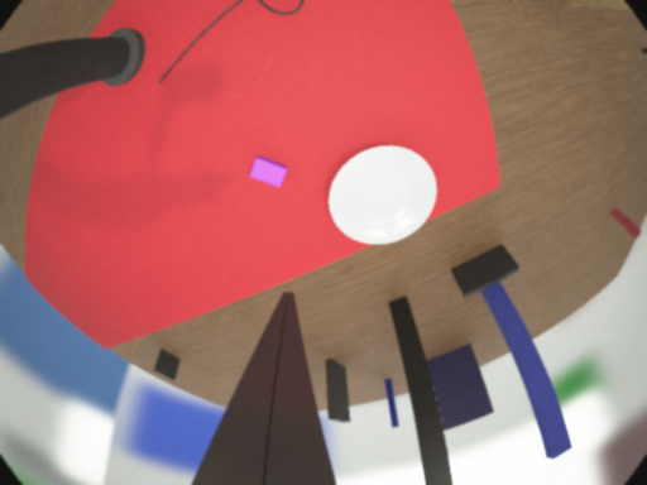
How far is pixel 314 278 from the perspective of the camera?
150.3cm

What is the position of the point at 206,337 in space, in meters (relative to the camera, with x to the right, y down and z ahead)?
(-1.135, 0.926, 2.016)

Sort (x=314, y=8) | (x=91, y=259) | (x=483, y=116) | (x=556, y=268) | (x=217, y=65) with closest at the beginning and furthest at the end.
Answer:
(x=314, y=8) → (x=217, y=65) → (x=483, y=116) → (x=91, y=259) → (x=556, y=268)

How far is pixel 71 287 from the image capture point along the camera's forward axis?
0.500m

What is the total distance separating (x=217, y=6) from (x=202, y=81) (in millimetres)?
107

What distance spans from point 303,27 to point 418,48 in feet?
0.479

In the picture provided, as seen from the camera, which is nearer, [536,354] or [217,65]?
[217,65]

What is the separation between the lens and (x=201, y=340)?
2.057m

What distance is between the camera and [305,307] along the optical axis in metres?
1.696

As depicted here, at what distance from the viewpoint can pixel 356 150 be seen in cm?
31.2

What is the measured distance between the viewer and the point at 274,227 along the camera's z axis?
0.389m

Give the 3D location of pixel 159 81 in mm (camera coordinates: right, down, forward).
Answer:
(-223, -219, 221)

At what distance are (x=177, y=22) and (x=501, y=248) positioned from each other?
1.888 metres

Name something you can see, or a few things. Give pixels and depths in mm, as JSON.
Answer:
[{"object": "plate", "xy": [382, 195], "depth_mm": 352}, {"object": "block", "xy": [268, 171], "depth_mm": 310}]

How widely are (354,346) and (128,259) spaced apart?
2.093 meters

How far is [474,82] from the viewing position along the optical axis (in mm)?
239

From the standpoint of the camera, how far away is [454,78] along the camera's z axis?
24.0 cm

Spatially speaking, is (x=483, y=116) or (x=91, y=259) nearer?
(x=483, y=116)
